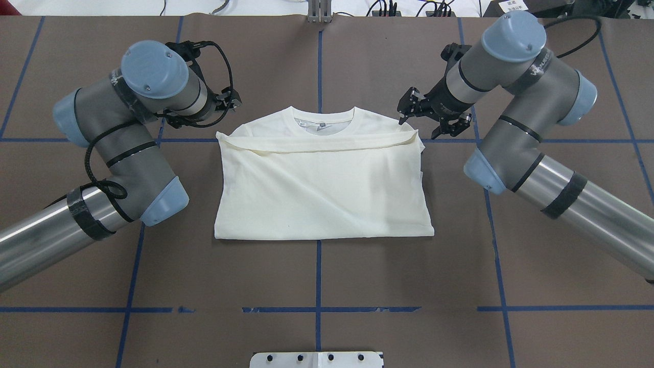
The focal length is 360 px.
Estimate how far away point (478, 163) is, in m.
0.58
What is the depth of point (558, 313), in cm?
76.2
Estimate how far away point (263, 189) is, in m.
0.82
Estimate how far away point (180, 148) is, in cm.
88.9
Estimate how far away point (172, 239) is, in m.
0.80
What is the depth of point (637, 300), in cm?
77.1
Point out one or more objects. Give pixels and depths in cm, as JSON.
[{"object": "grey aluminium frame post", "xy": [319, 10], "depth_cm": 98.9}]
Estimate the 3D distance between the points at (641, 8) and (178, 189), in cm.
155.3
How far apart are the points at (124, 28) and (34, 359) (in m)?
0.85
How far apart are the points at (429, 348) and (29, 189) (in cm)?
97.6
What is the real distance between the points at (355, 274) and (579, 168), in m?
0.61
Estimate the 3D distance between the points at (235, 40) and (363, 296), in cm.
77.3
